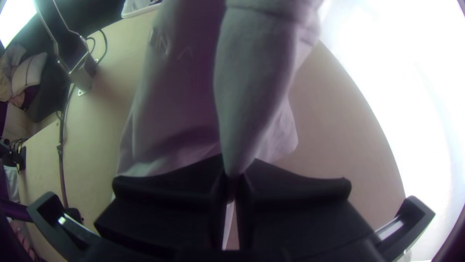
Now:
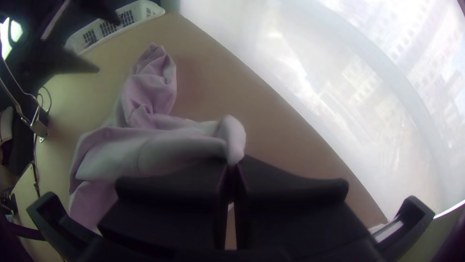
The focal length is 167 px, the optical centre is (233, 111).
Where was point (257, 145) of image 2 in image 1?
[357, 155]
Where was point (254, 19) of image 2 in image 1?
[343, 26]
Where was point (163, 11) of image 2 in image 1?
out of view
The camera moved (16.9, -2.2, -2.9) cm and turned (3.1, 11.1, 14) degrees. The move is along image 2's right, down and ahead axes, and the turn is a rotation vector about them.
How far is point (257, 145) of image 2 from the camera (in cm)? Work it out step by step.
In image 1: (357, 155)
Lens distortion: too large to triangulate
Depth ≈ 34.2 cm
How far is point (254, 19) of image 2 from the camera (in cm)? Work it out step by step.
In image 1: (343, 26)
Lens distortion: too large to triangulate
Depth ≈ 63.4 cm
